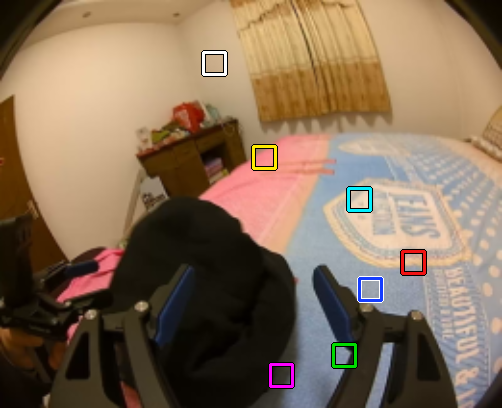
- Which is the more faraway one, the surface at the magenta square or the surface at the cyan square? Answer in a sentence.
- That's the surface at the cyan square.
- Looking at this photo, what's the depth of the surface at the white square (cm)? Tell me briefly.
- Roughly 178.7cm.
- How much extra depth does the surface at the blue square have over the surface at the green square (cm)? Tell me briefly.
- by 7.2cm
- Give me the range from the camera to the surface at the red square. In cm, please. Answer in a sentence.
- The depth is 24.4cm.
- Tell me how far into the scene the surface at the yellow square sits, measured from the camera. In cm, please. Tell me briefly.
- Estimated at 97.2cm.
